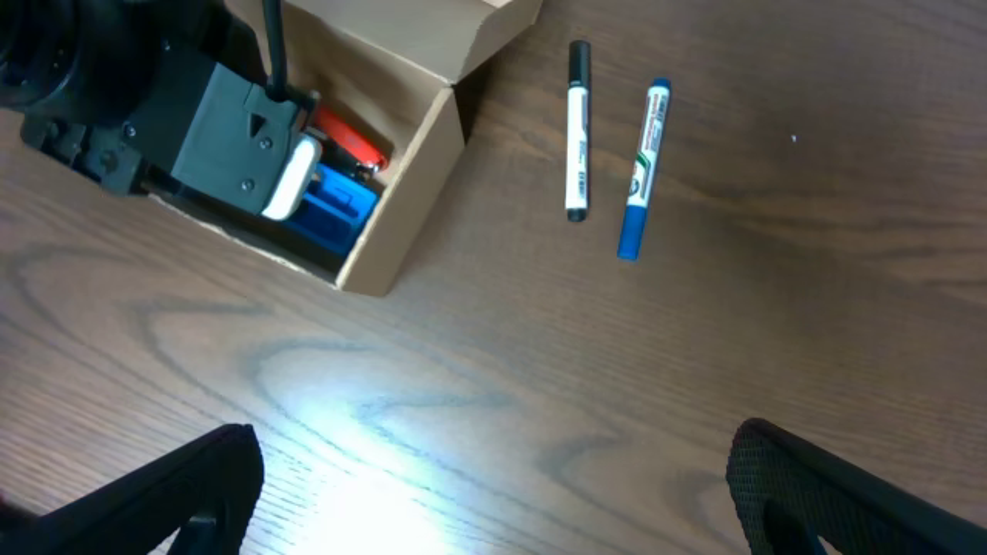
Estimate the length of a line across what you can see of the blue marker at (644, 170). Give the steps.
Actual span ≈ 13.9 cm
Edges: (627, 259), (662, 79)
Apparent span = √((662 − 627)² + (259 − 79)²) = 183 px
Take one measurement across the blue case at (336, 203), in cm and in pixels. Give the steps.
Actual span ≈ 5.1 cm
Edges: (315, 241), (350, 179)
Apparent span = √((350 − 315)² + (241 − 179)²) = 71 px
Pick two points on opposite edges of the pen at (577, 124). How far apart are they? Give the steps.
Actual span ≈ 14.3 cm
Edges: (576, 221), (578, 40)
Apparent span = √((578 − 576)² + (221 − 40)²) = 181 px
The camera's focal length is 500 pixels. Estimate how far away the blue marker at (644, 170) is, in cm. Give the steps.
Distance from the camera = focal length × actual span / apparent span = 500 × 13.9 / 183 = 38.0 cm
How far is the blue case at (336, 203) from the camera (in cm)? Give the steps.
Distance from the camera = focal length × actual span / apparent span = 500 × 5.1 / 71 = 35.9 cm
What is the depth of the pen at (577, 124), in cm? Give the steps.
Distance from the camera = focal length × actual span / apparent span = 500 × 14.3 / 181 = 39.5 cm
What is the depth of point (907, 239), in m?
0.367
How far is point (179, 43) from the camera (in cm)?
22.0
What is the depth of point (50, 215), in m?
0.393
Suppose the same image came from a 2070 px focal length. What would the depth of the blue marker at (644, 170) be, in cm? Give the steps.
Distance from the camera = focal length × actual span / apparent span = 2070 × 13.9 / 183 = 157.2 cm
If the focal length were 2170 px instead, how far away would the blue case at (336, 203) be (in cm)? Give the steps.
Distance from the camera = focal length × actual span / apparent span = 2170 × 5.1 / 71 = 155.9 cm
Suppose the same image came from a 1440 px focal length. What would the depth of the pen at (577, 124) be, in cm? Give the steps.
Distance from the camera = focal length × actual span / apparent span = 1440 × 14.3 / 181 = 113.8 cm
